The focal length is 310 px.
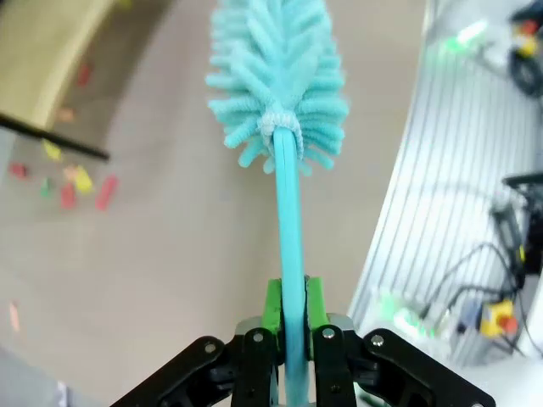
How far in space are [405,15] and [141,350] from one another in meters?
0.701

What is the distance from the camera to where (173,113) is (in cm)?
39.8

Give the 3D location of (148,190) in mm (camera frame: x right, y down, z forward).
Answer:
(-171, -25, 393)

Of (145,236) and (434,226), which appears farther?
(434,226)

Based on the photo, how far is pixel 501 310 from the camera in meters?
0.527

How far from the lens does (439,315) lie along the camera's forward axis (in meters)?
0.534

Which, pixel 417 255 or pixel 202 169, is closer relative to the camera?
pixel 202 169

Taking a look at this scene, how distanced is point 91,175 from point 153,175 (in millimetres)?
99

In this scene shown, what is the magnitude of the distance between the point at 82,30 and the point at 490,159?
799 mm

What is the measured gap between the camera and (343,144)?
418mm

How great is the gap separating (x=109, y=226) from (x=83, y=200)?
0.058 metres

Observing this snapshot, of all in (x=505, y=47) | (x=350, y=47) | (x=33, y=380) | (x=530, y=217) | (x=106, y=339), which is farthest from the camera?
(x=33, y=380)

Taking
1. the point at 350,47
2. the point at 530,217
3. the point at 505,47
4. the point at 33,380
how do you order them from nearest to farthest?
the point at 350,47 < the point at 505,47 < the point at 530,217 < the point at 33,380

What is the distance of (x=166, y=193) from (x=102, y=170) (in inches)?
4.15

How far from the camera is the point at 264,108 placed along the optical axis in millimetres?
130

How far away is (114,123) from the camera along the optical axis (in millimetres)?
390

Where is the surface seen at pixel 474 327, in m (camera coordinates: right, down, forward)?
(0.463, 0.275, 0.568)

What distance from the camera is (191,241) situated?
0.398m

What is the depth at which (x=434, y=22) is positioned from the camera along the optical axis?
1.955 feet

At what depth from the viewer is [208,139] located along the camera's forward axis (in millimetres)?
402

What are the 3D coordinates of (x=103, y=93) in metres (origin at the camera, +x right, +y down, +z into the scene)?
(-0.256, -0.172, 0.389)

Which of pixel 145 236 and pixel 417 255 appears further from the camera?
pixel 417 255

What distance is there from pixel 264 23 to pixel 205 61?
1.022 feet
